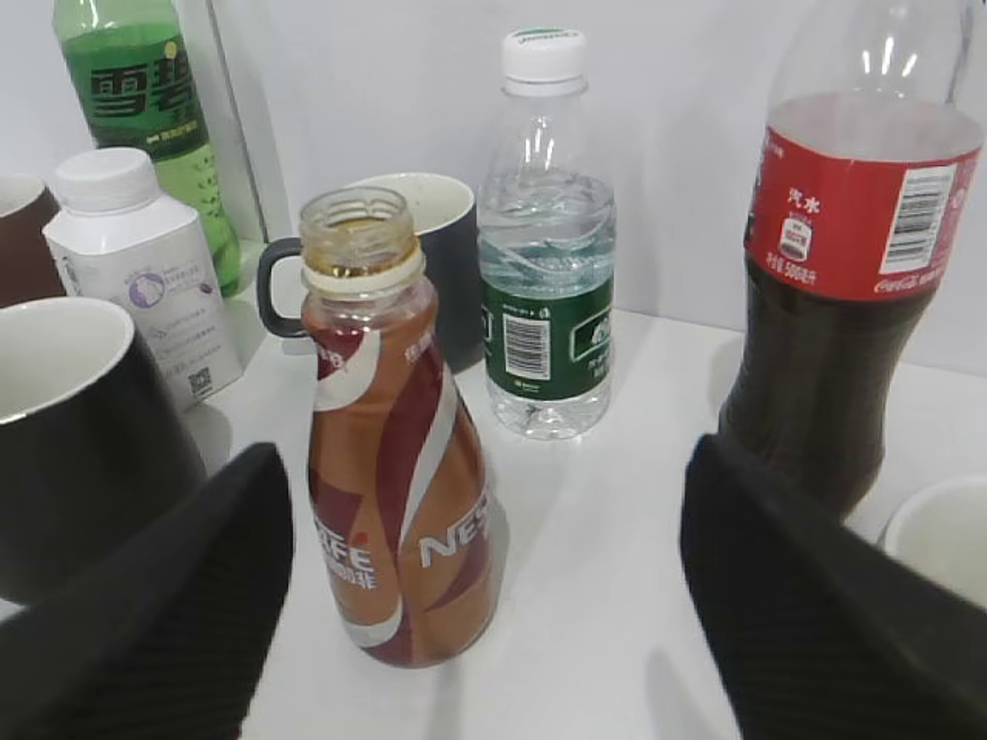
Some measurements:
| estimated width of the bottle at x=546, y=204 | 5.5 cm. |
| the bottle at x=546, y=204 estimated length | 16.9 cm. |
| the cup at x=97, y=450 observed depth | 26.0 cm. |
